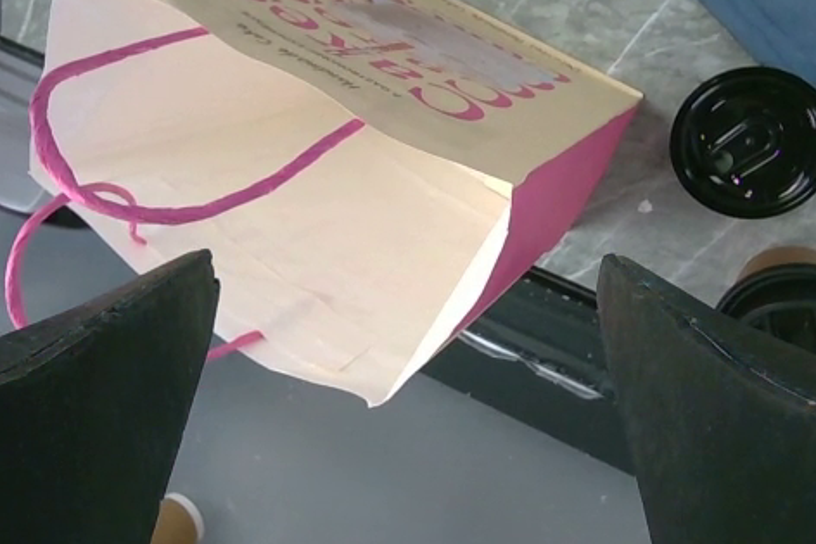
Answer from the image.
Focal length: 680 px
Prompt: Would turning the camera to the right make the lid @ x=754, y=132 drift toward the edge of the frame?
Response: no

Prompt: Once the photo is flipped top to bottom, which side of the frame holds the lid, right or left?
Response: right

